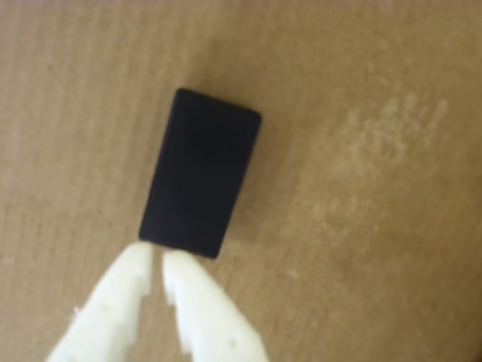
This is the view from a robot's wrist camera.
Can u tell how long the matte black block at (209, 137) is
Measure in centimetres. Digits only.
Answer: 4
how wide the matte black block at (209, 137) is in centimetres? Digits only.
Answer: 2
